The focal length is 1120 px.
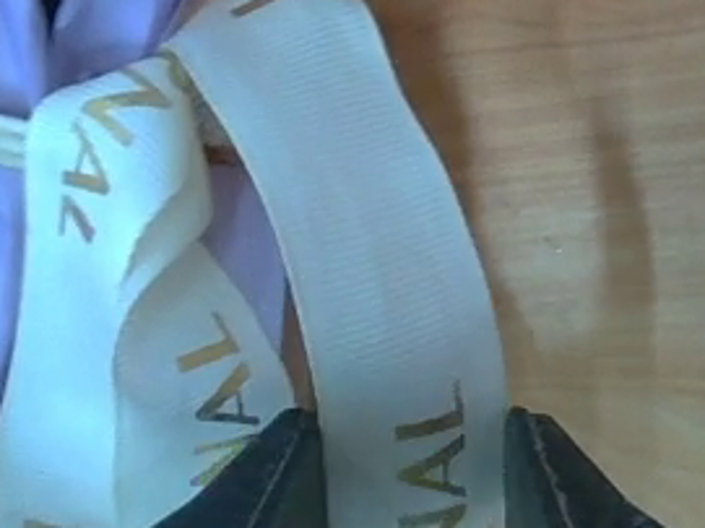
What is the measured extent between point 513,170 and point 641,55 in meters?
0.026

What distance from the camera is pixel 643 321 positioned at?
0.531 ft

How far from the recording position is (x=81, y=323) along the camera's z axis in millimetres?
146

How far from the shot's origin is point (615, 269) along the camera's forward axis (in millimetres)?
164

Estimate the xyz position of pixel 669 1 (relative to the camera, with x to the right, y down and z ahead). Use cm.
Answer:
(4.6, -3.8, 15.8)

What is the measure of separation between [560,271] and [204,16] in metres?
0.064

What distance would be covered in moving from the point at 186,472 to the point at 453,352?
0.129ft

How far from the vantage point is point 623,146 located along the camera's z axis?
0.162 m

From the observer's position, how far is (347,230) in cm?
14.5

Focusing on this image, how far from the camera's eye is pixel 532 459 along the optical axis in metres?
0.120

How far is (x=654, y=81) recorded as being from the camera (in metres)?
0.160

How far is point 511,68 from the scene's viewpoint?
171 millimetres

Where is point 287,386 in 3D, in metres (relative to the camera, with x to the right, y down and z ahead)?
(-0.009, 0.017, 0.153)

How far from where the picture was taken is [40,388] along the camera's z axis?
0.502ft

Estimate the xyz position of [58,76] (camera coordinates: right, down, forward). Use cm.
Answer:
(-3.8, -2.4, 14.8)

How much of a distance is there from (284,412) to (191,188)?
0.100 ft

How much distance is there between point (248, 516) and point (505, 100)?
0.293 ft

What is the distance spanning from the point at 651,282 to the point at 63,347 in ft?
0.272
